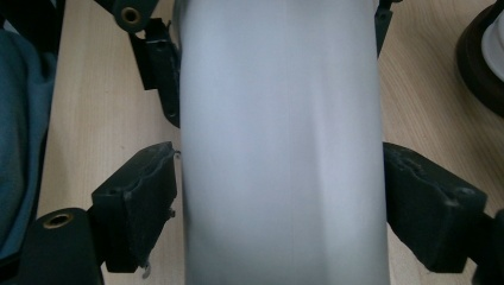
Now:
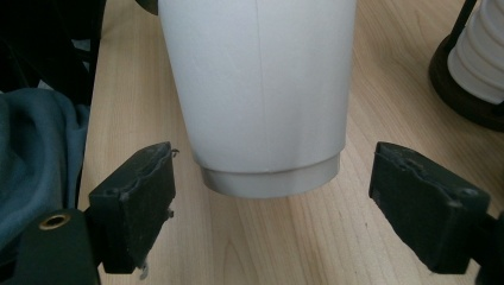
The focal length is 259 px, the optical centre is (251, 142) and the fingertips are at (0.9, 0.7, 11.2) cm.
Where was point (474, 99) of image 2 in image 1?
out of view
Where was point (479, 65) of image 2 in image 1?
out of view
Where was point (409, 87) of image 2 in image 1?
[431, 67]
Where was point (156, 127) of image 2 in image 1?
[137, 90]
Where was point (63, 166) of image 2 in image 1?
[23, 128]
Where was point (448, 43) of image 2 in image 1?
[487, 17]
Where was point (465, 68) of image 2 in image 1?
[503, 50]
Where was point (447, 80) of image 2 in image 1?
[478, 63]
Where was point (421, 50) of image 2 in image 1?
[450, 23]
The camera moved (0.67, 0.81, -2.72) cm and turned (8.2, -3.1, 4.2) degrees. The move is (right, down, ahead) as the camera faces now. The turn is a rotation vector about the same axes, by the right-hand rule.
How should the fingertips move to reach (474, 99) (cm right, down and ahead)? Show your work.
Match in image 1: out of view, so can't triangulate
Estimated depth ≈ 18.7 cm
Right of the camera ≈ 16.3 cm
Down from the camera ≈ -3.1 cm
Offset = (right, down, depth) - fingertips = (16.3, -3.1, 18.7) - (0.9, 0.7, 11.2) = (15.4, -3.8, 7.5) cm
Between the fingers? no
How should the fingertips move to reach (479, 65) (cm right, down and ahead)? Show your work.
Match in image 1: out of view, so can't triangulate
Estimated depth ≈ 17.3 cm
Right of the camera ≈ 15.4 cm
Down from the camera ≈ -5.2 cm
Offset = (right, down, depth) - fingertips = (15.4, -5.2, 17.3) - (0.9, 0.7, 11.2) = (14.5, -5.9, 6.1) cm
Between the fingers? no
